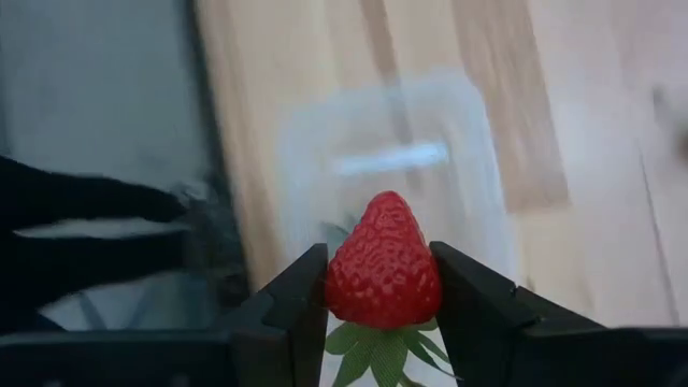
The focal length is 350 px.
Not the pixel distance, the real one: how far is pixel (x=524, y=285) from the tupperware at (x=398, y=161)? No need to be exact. 11 centimetres.
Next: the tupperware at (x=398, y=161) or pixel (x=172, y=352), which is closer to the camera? Pixel (x=172, y=352).
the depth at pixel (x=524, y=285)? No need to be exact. 22 centimetres.
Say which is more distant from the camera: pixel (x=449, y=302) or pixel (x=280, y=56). Pixel (x=280, y=56).
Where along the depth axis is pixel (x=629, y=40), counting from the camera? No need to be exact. 21 centimetres.
